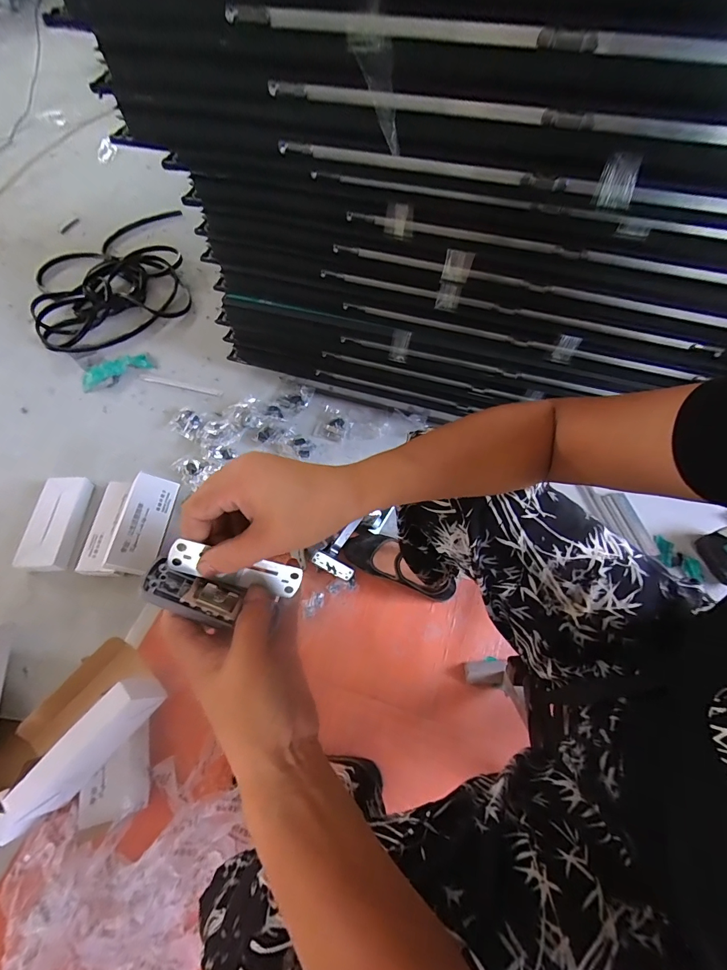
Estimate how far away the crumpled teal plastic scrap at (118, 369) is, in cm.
117.8
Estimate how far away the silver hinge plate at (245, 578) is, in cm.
28.7
